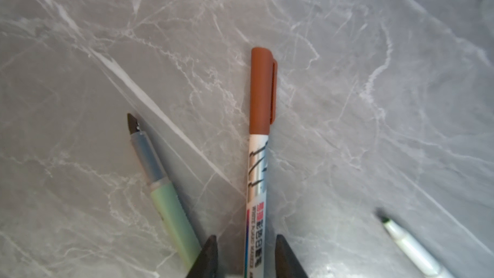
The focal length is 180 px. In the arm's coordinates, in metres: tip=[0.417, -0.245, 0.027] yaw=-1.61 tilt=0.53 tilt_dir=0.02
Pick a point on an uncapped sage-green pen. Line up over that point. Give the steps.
Uncapped sage-green pen: pixel (173, 213)
Where the gripper would land: (247, 245)
Error right in the picture ≈ -0.039 m
Error up in the picture ≈ 0.015 m
Picture right, in the arm's axes = (cos(yaw), sin(yaw)) = (cos(-1.61), sin(-1.61)) = (-0.039, -0.999)
Picture up, in the arm's axes = (-sin(yaw), cos(yaw)) = (0.999, -0.039)
Move = error right × picture right + error up × picture up = -0.039 × (-0.039, -0.999) + 0.015 × (0.999, -0.039) = (0.017, 0.038) m
Target = tip + move = (0.417, -0.245) + (0.017, 0.038) = (0.434, -0.207) m
Distance to move = √(0.017² + 0.038²) = 0.042 m
Lined up before moving (within 0.02 m)? 0.042 ≥ 0.02, so no
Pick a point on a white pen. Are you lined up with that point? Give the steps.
White pen: pixel (257, 179)
Where the gripper would land: (247, 245)
Error right in the picture ≈ 0.005 m
Error up in the picture ≈ 0.032 m
Picture right, in the arm's axes = (cos(yaw), sin(yaw)) = (cos(-1.61), sin(-1.61)) = (-0.039, -0.999)
Picture up, in the arm's axes = (-sin(yaw), cos(yaw)) = (0.999, -0.039)
Move = error right × picture right + error up × picture up = 0.005 × (-0.039, -0.999) + 0.032 × (0.999, -0.039) = (0.032, -0.006) m
Target = tip + move = (0.417, -0.245) + (0.032, -0.006) = (0.449, -0.251) m
Distance to move = √(0.032² + (-0.006)²) = 0.033 m
Lined up (within 0.02 m)? 0.033 ≥ 0.02, so no
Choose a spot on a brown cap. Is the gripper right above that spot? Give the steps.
Brown cap: pixel (261, 89)
Where the gripper would land: (247, 245)
Error right in the picture ≈ 0.008 m
Error up in the picture ≈ 0.075 m
Picture right, in the arm's axes = (cos(yaw), sin(yaw)) = (cos(-1.61), sin(-1.61)) = (-0.039, -0.999)
Picture up, in the arm's axes = (-sin(yaw), cos(yaw)) = (0.999, -0.039)
Move = error right × picture right + error up × picture up = 0.008 × (-0.039, -0.999) + 0.075 × (0.999, -0.039) = (0.075, -0.011) m
Target = tip + move = (0.417, -0.245) + (0.075, -0.011) = (0.492, -0.256) m
Distance to move = √(0.075² + (-0.011)²) = 0.076 m
Lined up (within 0.02 m)? 0.076 ≥ 0.02, so no
